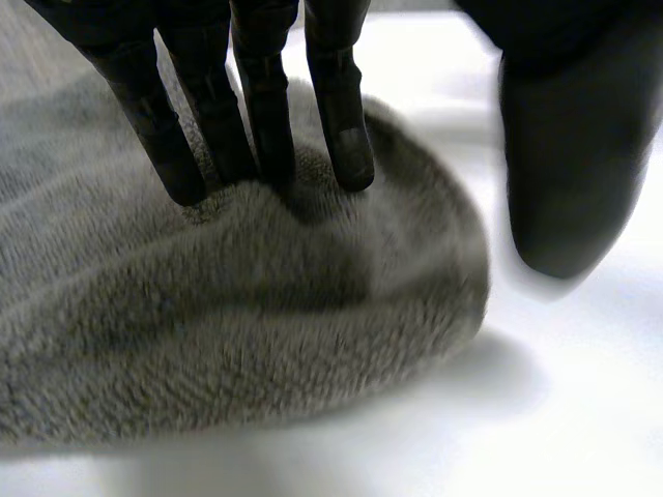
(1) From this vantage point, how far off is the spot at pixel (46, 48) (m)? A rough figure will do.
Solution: Around 0.56 m.
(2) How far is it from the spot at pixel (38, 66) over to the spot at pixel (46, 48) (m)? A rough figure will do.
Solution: Somewhere around 0.03 m.
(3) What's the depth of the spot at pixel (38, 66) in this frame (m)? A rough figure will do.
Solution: Looks like 0.56 m.
